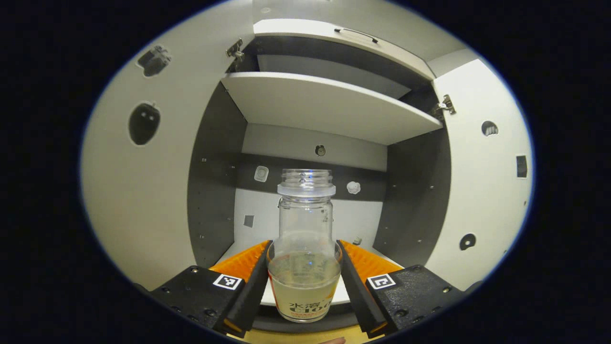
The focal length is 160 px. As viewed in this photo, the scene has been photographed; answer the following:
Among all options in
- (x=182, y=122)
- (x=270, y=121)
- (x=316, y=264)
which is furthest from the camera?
(x=270, y=121)

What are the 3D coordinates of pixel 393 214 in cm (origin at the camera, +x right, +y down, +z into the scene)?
(27.6, 14.1, 40.2)

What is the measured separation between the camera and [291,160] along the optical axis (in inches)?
16.95

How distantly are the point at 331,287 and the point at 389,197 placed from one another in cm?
43.0

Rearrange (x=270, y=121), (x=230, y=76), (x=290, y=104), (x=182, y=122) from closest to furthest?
(x=182, y=122) → (x=230, y=76) → (x=290, y=104) → (x=270, y=121)

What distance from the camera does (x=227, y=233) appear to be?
354 mm

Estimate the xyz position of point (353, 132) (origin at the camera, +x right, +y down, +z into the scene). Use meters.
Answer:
(0.144, -0.142, 0.415)

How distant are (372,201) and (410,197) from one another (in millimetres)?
141

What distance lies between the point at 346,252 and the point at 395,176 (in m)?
0.408

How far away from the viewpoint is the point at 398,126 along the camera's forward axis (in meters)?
0.316

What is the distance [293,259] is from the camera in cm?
9.2

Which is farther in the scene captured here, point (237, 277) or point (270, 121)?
point (270, 121)

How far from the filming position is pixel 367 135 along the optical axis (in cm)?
42.2

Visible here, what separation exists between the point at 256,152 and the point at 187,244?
337mm

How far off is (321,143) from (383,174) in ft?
0.796

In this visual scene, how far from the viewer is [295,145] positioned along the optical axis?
43.8cm

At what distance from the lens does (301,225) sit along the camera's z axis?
9.8cm

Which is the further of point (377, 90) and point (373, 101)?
point (377, 90)

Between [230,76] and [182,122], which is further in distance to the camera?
[230,76]

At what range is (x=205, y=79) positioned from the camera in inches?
4.94

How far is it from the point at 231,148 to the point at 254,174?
114 mm

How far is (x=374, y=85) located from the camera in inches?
13.96

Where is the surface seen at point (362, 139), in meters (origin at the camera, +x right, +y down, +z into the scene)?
(0.188, -0.131, 0.460)
